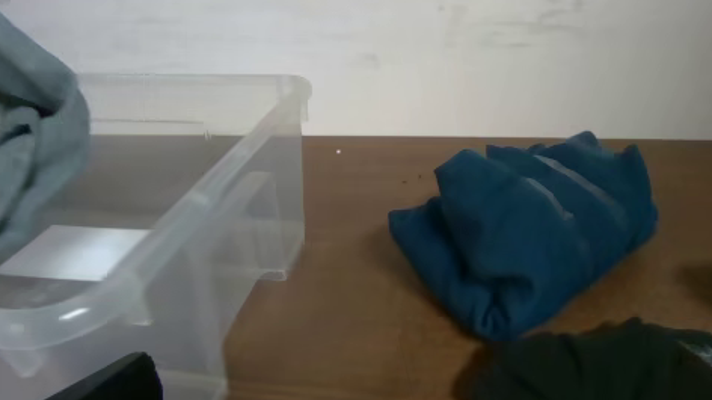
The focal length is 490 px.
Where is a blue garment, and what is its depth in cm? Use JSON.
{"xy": [542, 210], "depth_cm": 30.6}
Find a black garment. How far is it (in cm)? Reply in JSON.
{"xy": [563, 382], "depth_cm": 25.5}
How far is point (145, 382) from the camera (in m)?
0.089
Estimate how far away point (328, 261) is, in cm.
40.0
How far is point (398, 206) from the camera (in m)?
0.474
